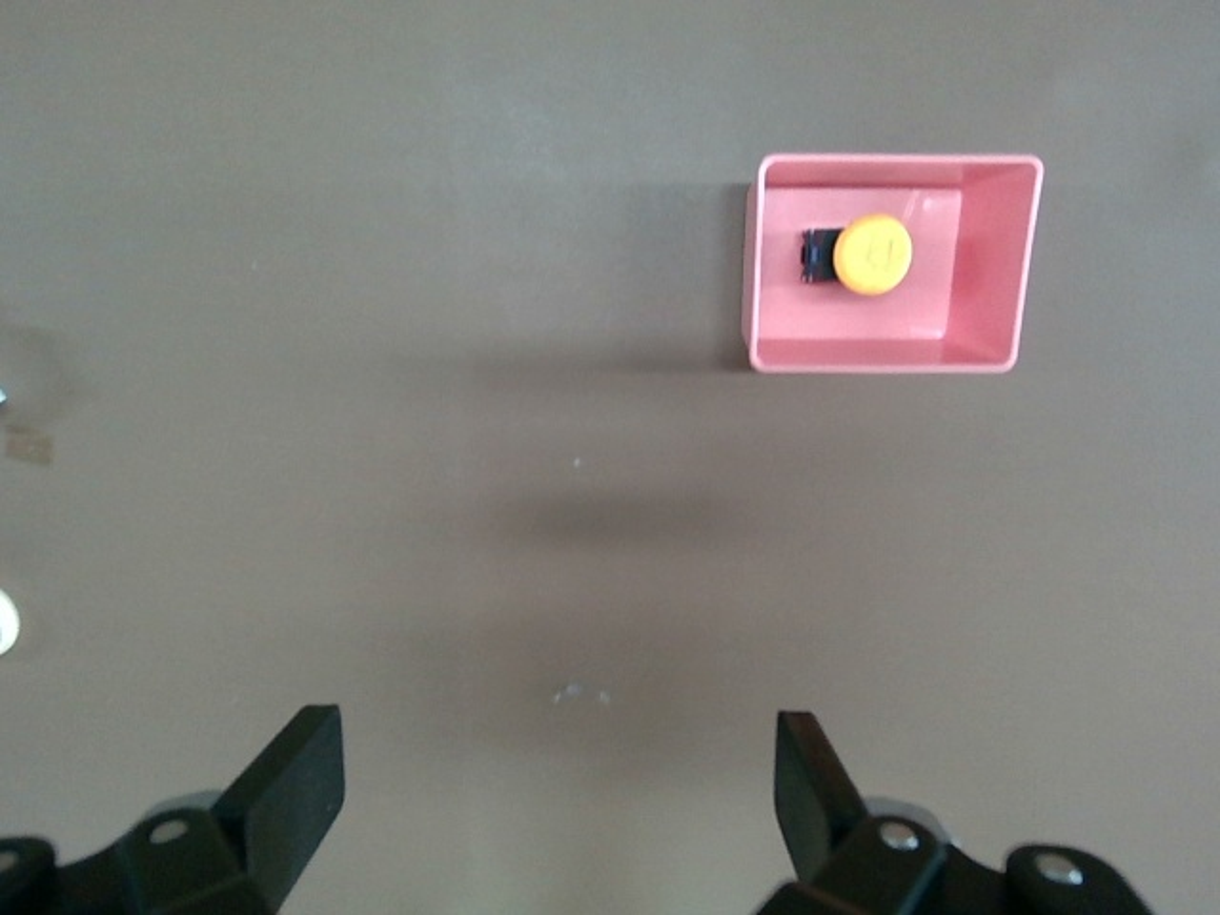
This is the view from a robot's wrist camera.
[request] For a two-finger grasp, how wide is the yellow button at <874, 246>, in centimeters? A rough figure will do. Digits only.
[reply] 4
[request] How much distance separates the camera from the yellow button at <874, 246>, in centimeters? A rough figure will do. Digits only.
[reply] 37
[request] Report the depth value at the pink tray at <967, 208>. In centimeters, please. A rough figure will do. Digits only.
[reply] 43
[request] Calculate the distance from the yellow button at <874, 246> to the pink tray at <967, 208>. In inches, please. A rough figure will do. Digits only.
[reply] 4
